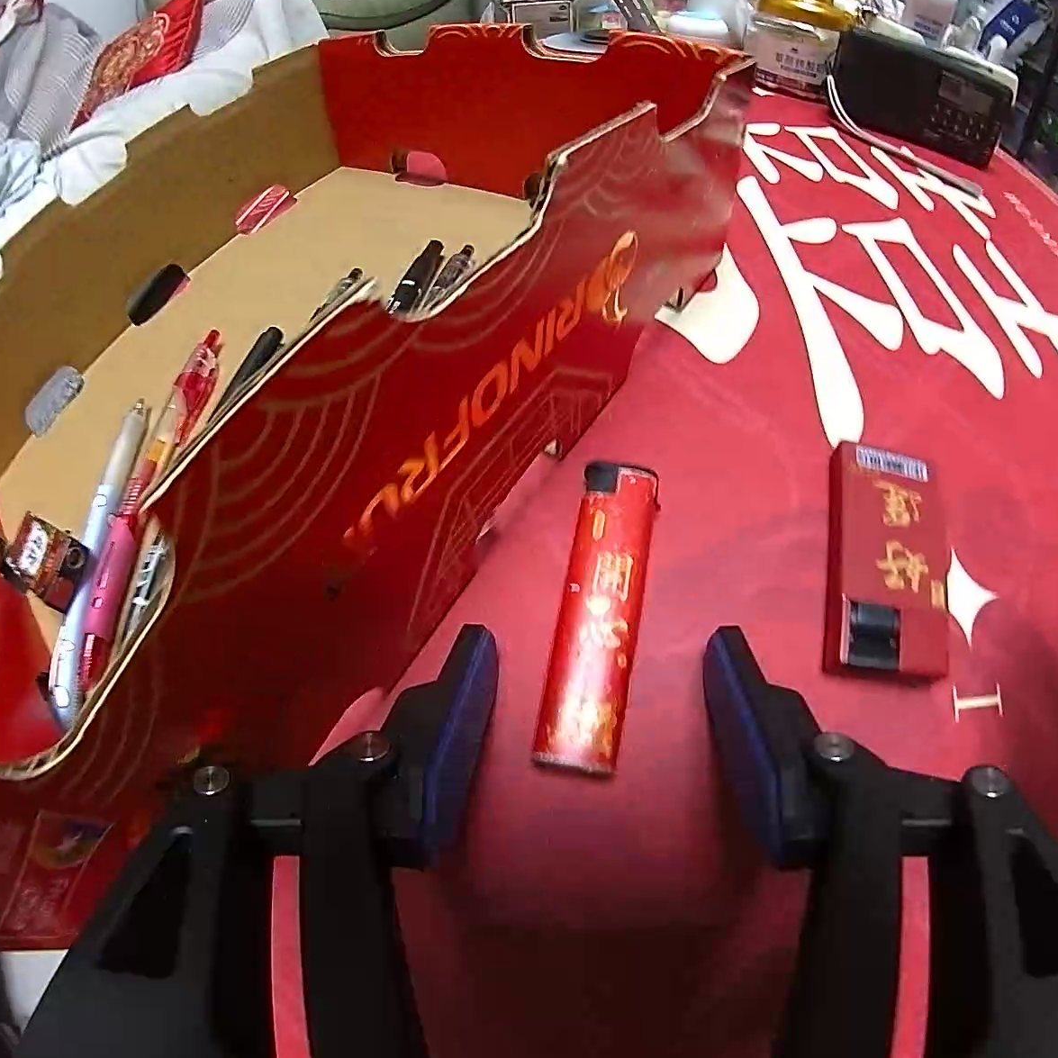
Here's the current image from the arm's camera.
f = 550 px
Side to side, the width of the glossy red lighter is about 0.019m.
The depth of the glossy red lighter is 0.121m.
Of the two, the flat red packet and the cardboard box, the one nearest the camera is the cardboard box.
